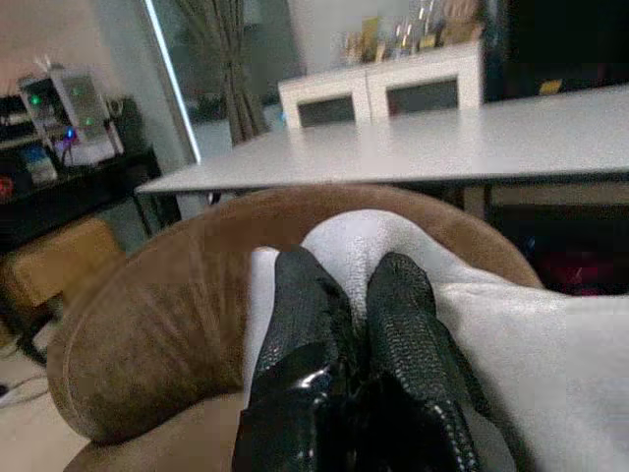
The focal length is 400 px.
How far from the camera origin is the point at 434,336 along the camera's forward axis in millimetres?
63

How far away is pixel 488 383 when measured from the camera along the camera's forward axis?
0.074 meters

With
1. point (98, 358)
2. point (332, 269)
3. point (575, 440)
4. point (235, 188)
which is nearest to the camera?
point (575, 440)

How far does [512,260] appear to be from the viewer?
49.3 centimetres

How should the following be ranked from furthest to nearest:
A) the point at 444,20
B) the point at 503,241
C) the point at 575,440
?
the point at 444,20 > the point at 503,241 > the point at 575,440

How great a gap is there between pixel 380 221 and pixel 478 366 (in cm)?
3.8

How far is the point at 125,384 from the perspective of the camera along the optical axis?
719mm

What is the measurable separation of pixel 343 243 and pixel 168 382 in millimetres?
778

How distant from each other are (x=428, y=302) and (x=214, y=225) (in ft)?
2.444

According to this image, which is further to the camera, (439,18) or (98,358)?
(439,18)

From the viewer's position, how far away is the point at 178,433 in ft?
2.384

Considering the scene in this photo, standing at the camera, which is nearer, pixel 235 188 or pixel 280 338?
pixel 280 338

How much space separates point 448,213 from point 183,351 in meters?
0.544

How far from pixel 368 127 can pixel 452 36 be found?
567mm

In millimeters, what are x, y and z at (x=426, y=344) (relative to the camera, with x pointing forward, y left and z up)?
(61, -17, -17)

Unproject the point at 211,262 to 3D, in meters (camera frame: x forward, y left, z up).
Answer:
(0.765, 0.196, -0.058)

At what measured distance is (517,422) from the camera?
0.227 ft

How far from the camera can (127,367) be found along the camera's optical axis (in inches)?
28.43

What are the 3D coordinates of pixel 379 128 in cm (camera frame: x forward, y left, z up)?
(117.3, -19.3, 30.5)

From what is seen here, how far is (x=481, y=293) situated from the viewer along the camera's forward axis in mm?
88

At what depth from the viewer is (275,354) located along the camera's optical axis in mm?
63
